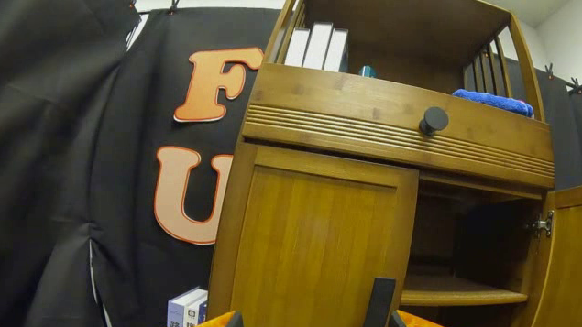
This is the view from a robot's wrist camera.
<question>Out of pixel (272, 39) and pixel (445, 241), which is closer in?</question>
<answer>Pixel (272, 39)</answer>
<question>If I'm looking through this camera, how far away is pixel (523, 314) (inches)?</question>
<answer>12.3 inches</answer>
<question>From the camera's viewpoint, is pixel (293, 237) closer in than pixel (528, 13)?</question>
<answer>Yes</answer>
